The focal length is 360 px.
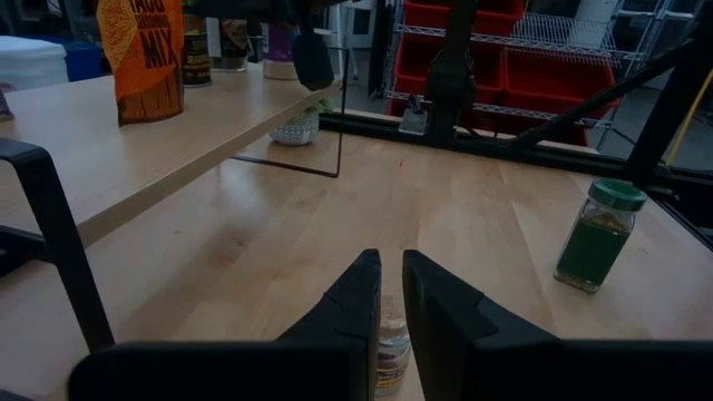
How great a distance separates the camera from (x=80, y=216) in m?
0.140

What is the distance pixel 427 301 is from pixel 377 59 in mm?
4099

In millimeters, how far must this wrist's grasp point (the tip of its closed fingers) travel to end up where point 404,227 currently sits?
323

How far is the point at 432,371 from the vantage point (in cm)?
7.8

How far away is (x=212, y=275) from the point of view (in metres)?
0.325

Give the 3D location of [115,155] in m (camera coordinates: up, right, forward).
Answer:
(0.026, -0.130, 0.192)

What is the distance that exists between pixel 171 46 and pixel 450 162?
487 mm

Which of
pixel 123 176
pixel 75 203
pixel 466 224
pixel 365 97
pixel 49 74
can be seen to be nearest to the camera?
pixel 75 203

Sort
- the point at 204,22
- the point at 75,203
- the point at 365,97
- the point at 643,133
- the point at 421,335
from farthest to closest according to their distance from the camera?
the point at 365,97, the point at 643,133, the point at 204,22, the point at 75,203, the point at 421,335

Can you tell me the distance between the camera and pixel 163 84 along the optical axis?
0.247 m

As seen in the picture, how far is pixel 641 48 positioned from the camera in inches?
76.77

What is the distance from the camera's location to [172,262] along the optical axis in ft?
1.097

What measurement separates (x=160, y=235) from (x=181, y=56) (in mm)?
192

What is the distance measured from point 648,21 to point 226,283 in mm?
2546

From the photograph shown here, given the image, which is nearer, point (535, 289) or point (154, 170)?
point (154, 170)

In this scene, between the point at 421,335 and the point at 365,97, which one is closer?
the point at 421,335

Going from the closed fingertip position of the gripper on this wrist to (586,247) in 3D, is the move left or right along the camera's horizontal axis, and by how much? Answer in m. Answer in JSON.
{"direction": "right", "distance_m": 0.207}

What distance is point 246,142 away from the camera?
0.253 meters

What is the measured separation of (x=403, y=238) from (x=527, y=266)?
0.444ft

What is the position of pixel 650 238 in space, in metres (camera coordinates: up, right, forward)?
(-0.046, 0.381, 0.467)

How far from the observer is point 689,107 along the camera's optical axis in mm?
564

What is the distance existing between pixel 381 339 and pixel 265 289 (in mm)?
138

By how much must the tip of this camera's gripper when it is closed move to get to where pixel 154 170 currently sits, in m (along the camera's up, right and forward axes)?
(0.036, -0.113, 0.072)

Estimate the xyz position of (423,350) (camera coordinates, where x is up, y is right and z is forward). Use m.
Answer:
(-0.034, 0.015, 0.084)

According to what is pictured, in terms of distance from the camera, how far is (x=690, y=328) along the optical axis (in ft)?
1.078

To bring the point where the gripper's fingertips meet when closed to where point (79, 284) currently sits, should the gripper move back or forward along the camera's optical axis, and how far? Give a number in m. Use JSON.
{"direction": "forward", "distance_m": 0.025}

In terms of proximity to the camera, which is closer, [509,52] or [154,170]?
[154,170]
